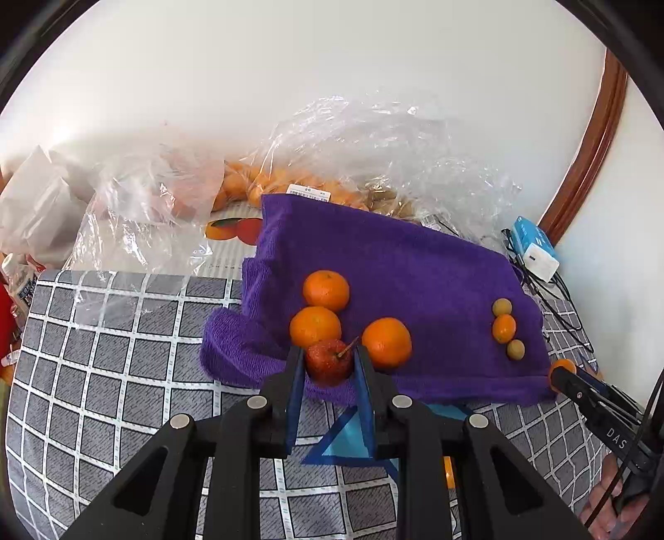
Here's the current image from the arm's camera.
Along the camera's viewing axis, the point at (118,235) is 19.5 centimetres out.
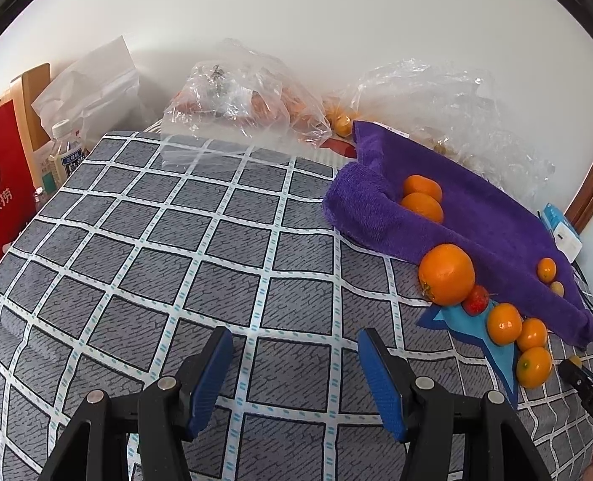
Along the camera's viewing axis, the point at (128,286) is 12.2 centimetres out.
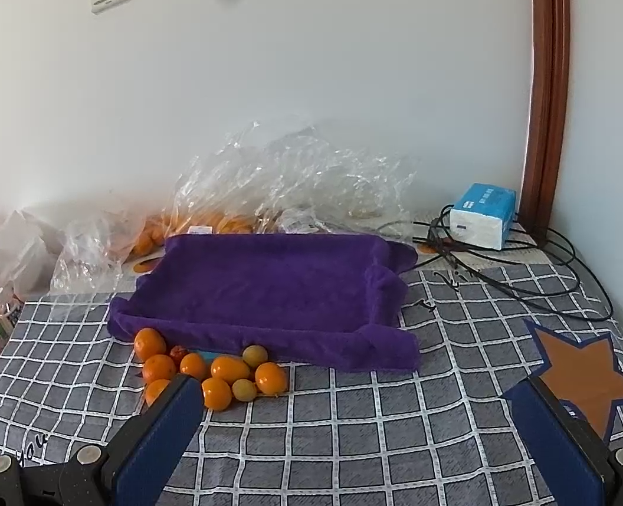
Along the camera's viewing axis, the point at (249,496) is 25.2 centimetres out.
